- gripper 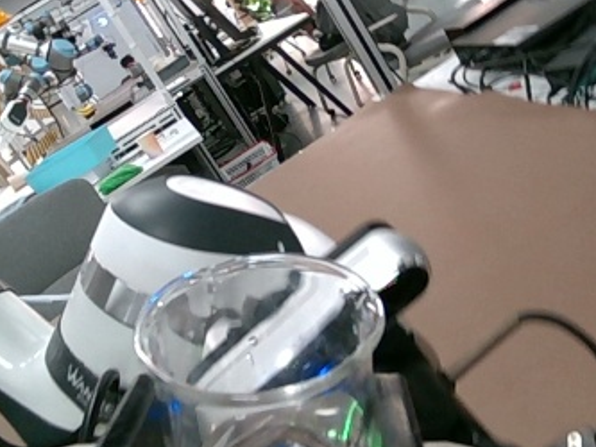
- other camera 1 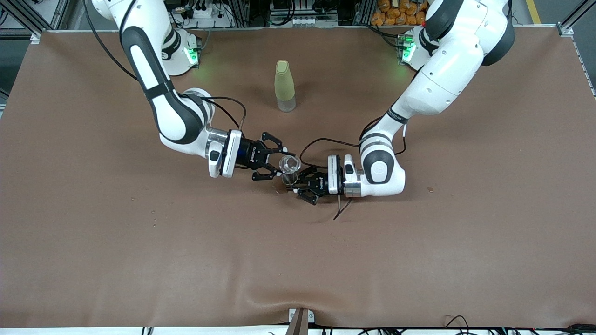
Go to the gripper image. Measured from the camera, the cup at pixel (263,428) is 0.14 meters away.
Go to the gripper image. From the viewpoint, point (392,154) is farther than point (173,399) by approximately 0.92 meters.
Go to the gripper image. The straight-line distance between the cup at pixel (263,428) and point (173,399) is 0.02 meters.
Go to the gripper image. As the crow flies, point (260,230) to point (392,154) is 0.79 meters.
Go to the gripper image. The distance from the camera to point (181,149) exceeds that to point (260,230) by 2.09 meters.
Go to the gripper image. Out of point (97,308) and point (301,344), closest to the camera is point (301,344).
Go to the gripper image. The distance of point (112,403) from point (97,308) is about 0.04 meters.
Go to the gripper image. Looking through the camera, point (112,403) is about 0.28 meters away.
